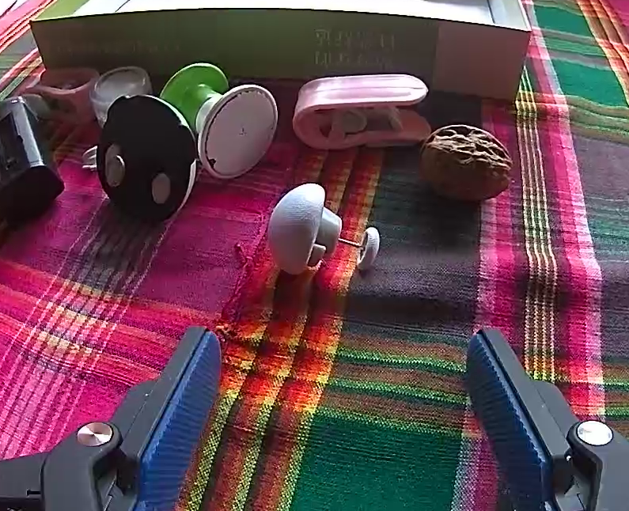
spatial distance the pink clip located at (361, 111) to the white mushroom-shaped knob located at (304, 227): 63 mm
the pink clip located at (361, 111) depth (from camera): 169 mm
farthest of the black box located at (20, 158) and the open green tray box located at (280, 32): The open green tray box
